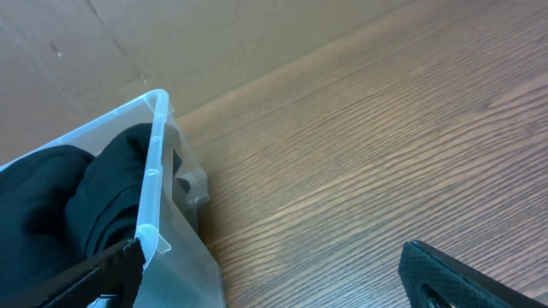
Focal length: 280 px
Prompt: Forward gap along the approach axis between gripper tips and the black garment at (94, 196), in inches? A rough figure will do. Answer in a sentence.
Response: The gripper's remaining advance to be level with the black garment at (94, 196) is 4 inches.

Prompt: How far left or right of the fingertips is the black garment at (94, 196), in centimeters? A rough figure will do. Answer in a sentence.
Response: The side offset from the fingertips to the black garment at (94, 196) works out to 14 centimeters left.

